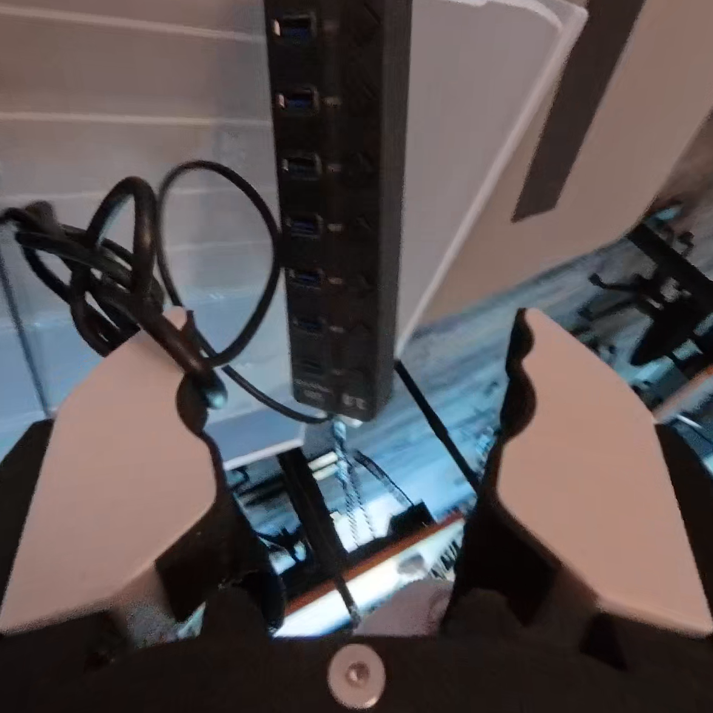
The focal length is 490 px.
The spot at pixel column 574, row 621 has a depth from the camera of 6.4 centimeters.
The range from the camera to the spot at pixel column 101, row 224 is 14.3 centimeters.
Between the spot at pixel column 193, row 392 and the spot at pixel column 676, row 111, the greater distance from the camera belongs to the spot at pixel column 676, row 111.
For the spot at pixel column 373, row 583 versus the spot at pixel column 271, row 2, the deeper object is the spot at pixel column 373, row 583.
